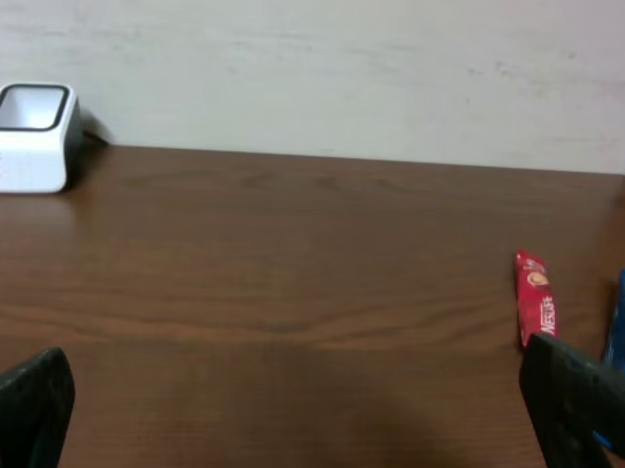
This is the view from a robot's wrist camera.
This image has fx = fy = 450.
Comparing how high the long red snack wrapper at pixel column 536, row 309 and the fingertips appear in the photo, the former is higher.
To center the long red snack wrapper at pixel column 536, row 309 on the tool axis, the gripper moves 20.0 cm to the right and 14.4 cm down.
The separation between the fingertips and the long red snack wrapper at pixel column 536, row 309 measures 33.3 cm.
